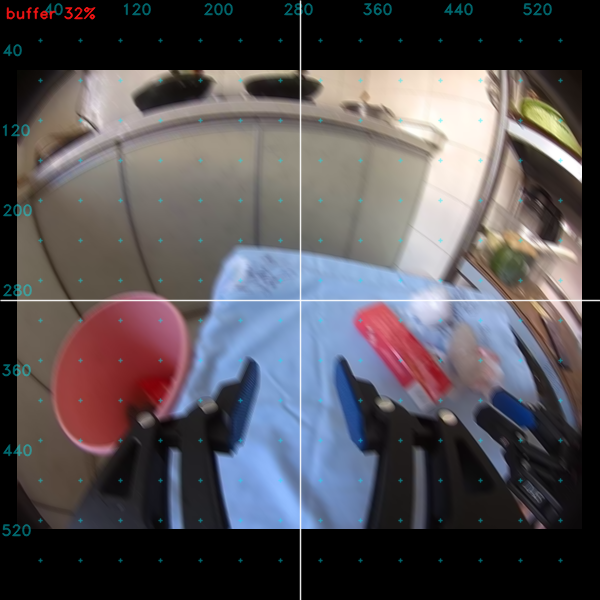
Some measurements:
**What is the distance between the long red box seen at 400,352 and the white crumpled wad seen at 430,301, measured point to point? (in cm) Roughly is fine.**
9cm

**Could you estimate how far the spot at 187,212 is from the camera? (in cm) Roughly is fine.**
54cm

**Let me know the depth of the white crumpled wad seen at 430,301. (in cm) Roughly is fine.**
25cm

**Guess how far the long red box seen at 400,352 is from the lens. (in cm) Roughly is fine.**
21cm

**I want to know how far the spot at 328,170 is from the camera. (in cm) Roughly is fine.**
61cm

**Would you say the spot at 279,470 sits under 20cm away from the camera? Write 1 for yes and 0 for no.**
1

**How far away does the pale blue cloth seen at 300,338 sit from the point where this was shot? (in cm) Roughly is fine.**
24cm

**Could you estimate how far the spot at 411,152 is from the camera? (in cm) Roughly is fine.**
64cm

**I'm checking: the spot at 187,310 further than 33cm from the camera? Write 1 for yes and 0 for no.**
1

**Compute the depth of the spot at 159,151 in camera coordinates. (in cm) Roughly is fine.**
37cm

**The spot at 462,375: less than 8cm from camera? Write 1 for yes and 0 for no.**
0

